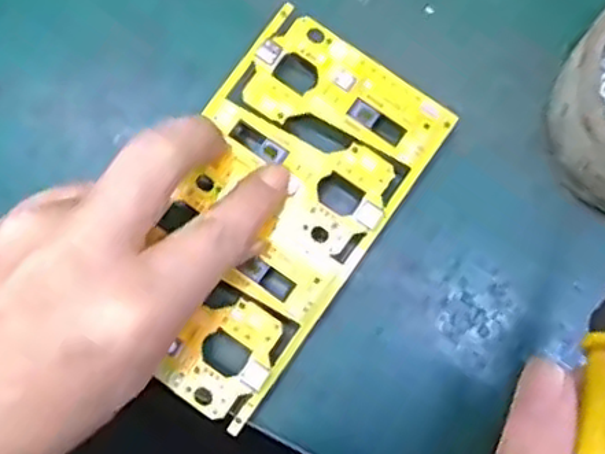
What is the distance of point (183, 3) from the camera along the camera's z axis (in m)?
0.34

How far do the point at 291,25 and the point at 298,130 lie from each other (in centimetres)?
4.1

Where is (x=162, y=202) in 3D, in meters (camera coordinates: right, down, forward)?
(-0.043, -0.008, 0.261)

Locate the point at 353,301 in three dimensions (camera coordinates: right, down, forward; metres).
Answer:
(0.020, 0.028, 0.326)

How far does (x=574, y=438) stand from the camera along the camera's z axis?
240 millimetres

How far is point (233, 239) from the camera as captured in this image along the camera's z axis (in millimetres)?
276

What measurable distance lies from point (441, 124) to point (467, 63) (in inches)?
1.38

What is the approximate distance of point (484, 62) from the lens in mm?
331

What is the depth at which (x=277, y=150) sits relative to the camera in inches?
12.38

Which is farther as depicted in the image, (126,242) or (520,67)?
(520,67)

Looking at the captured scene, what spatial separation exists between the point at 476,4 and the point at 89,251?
0.19 meters

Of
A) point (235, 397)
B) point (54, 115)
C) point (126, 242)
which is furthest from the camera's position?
point (54, 115)

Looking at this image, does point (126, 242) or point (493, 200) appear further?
point (493, 200)

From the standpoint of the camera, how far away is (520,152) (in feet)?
1.07

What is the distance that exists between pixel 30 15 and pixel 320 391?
7.42 inches

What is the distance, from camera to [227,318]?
30.5cm

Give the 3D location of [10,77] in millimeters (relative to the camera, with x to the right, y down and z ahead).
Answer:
(-116, -59, 338)

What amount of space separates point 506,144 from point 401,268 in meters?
0.06

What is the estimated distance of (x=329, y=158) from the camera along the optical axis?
0.31 m

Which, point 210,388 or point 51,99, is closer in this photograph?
point 210,388

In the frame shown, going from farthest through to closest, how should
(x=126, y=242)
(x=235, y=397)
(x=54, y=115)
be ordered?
(x=54, y=115) > (x=235, y=397) > (x=126, y=242)

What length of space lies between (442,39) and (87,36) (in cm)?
14.2

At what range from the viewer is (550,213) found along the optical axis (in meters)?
0.32
